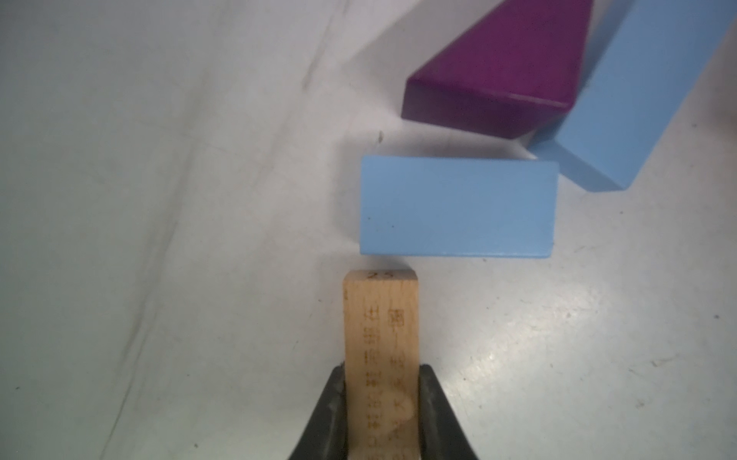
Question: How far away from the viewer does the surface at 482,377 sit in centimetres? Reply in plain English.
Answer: In camera coordinates, the surface at 482,377 has a depth of 9.7 centimetres.

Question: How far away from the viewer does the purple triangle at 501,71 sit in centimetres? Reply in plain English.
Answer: In camera coordinates, the purple triangle at 501,71 has a depth of 6.1 centimetres.

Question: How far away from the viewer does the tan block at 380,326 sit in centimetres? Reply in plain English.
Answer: In camera coordinates, the tan block at 380,326 has a depth of 7.7 centimetres.

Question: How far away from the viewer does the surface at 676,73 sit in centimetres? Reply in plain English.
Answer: In camera coordinates, the surface at 676,73 has a depth of 7.1 centimetres.

